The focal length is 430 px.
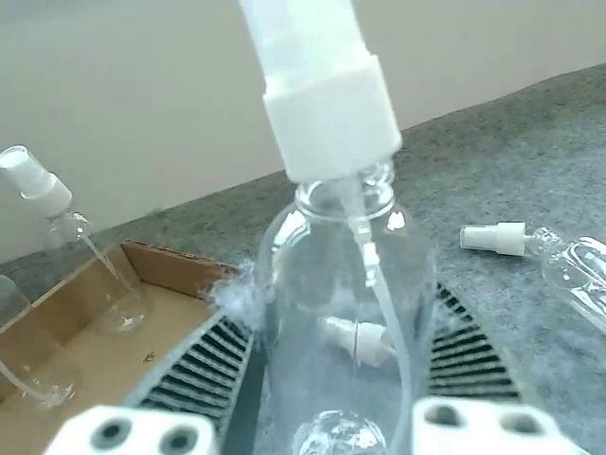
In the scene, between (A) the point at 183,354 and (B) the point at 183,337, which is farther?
(B) the point at 183,337

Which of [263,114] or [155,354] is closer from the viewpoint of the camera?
[155,354]

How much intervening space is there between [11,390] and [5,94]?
0.831ft

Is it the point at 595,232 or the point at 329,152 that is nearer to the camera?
the point at 329,152

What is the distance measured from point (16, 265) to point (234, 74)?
0.973 feet

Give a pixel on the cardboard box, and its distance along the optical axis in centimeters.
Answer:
[141,293], 33.1 centimeters

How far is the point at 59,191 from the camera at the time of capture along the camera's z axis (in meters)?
0.260

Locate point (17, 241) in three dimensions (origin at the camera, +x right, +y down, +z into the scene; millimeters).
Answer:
(-295, 15, 444)

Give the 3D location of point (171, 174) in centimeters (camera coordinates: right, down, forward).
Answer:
(-13.8, -5.4, 45.4)

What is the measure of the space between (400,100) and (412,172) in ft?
0.361

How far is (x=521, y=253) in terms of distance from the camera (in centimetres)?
28.6

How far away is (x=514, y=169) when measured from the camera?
0.386m

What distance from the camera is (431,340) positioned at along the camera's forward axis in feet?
0.319

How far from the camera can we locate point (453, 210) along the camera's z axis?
0.356 metres

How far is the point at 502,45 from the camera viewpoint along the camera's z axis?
0.482m

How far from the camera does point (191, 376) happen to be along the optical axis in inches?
3.70

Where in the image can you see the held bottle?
[332,283]

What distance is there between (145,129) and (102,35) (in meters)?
0.088

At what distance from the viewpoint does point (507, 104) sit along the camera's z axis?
0.498 meters
